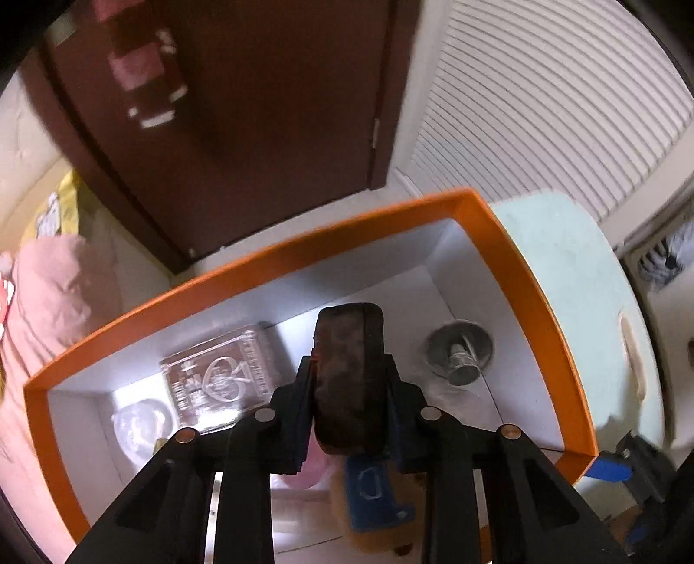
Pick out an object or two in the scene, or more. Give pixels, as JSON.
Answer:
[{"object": "clear card case", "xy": [220, 373]}, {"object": "orange box", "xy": [303, 251]}]

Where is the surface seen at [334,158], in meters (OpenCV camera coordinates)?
(-0.033, -0.356, 0.634)

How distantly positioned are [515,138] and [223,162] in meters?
0.61

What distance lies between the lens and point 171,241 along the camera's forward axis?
1.878ft

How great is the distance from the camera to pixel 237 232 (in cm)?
70.4

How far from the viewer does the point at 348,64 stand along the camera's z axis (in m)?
0.37

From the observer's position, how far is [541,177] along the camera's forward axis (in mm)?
391

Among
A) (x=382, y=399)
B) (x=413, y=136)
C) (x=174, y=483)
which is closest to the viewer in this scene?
(x=174, y=483)

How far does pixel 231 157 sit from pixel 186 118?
0.481 feet

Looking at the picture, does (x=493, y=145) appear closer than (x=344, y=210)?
Yes

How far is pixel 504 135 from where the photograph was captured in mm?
419

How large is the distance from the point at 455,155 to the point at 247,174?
0.52 m

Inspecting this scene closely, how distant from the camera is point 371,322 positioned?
0.349ft

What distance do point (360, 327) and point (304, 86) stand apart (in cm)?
50.3

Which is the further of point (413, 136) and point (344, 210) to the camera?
point (344, 210)

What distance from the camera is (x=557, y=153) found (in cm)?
32.8

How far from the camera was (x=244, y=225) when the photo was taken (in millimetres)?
695

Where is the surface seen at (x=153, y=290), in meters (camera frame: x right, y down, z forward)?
(-0.521, -0.011, 0.582)
